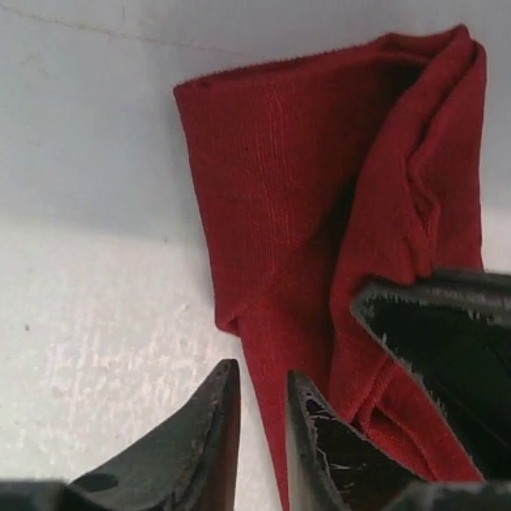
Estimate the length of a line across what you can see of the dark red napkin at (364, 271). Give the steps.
Real span ≈ 8.4 cm
Edge pixels: (215, 299), (480, 251)
Span in pixels = √((480 - 215)² + (299 - 251)²) = 269 px
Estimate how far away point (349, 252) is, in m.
0.153
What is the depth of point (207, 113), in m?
0.151
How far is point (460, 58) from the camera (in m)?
0.153
